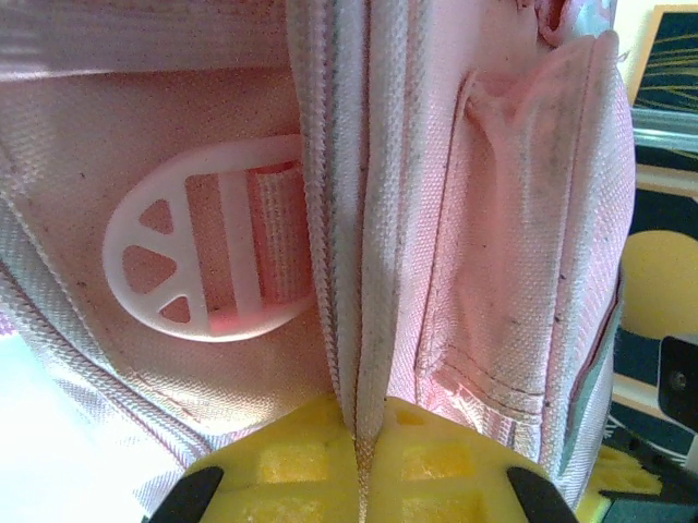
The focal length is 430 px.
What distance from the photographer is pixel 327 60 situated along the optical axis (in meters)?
0.065

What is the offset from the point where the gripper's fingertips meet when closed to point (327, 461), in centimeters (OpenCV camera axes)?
(-0.4, -0.3, -2.6)

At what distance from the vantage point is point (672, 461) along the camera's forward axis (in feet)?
0.659

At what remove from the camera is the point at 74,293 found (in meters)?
0.077

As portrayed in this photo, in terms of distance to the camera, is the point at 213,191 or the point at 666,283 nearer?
the point at 213,191

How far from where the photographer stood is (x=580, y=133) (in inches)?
3.40

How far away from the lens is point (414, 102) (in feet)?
0.234

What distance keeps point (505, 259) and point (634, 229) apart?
29.85 inches

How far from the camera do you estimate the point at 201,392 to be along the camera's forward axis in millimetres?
91

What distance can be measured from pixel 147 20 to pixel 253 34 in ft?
0.054

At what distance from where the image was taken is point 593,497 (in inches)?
6.59

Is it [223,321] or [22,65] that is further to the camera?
[223,321]

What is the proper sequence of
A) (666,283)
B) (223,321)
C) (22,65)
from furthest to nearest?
(666,283) > (223,321) > (22,65)

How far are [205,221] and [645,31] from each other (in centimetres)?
71.4

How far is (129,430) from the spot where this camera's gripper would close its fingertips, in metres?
0.049

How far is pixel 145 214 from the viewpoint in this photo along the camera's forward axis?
0.075 m

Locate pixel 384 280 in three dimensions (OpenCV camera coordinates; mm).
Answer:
(7, 3, 78)

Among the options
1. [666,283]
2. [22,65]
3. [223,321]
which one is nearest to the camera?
[22,65]

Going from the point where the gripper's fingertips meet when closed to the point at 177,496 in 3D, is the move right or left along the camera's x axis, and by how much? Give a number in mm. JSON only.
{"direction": "left", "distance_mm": 24}

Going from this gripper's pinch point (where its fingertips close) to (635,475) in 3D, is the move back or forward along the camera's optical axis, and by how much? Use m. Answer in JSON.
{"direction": "forward", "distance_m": 0.088}

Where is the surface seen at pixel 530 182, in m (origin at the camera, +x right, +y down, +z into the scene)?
(0.039, -0.017, 0.091)

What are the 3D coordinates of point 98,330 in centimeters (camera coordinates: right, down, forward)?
(-4.7, 1.3, 8.1)

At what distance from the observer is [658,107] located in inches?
27.33

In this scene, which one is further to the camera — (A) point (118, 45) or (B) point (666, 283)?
(B) point (666, 283)

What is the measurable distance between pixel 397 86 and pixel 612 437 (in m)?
0.233

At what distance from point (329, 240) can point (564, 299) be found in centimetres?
5.5
